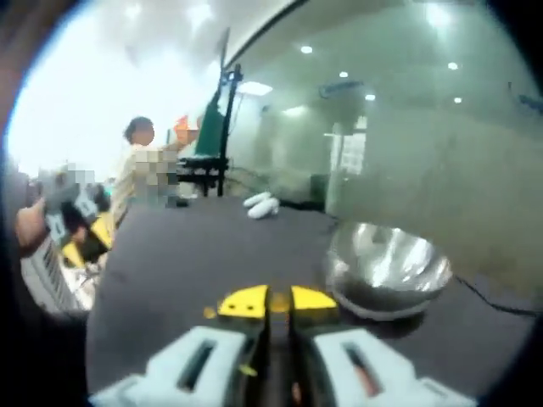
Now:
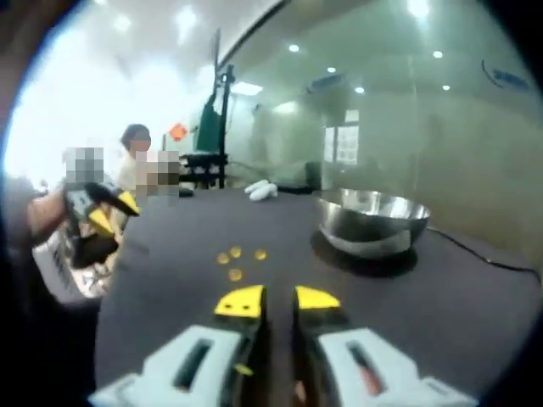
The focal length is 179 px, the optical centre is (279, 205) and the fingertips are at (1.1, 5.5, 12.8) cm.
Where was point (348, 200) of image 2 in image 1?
[361, 241]
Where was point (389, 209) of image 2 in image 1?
[405, 255]
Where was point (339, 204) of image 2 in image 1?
[350, 247]
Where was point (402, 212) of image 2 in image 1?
[420, 259]
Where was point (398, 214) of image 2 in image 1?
[415, 261]
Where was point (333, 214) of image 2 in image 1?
[341, 265]
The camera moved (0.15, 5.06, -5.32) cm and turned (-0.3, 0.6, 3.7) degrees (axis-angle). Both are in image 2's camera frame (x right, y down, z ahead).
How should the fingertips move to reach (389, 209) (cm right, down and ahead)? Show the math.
In image 1: (405, 255)
Lens distortion: too large to triangulate
Depth by eye ≈ 29.7 cm
Right of the camera ≈ 20.9 cm
Down from the camera ≈ 0.8 cm
From the fingertips = (right, down, depth) − fingertips = (20.9, 0.8, 29.7) − (1.1, 5.5, 12.8) = (19.8, -4.7, 16.9) cm
Would closing now pinch that exact spot? no
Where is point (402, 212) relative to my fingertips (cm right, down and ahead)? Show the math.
In image 1: (420, 259)
Lens distortion: too large to triangulate
Depth by eye ≈ 26.6 cm
Right of the camera ≈ 22.0 cm
Down from the camera ≈ 1.2 cm
From the fingertips = (right, down, depth) − fingertips = (22.0, 1.2, 26.6) − (1.1, 5.5, 12.8) = (20.9, -4.3, 13.8) cm
Would closing now pinch that exact spot? no
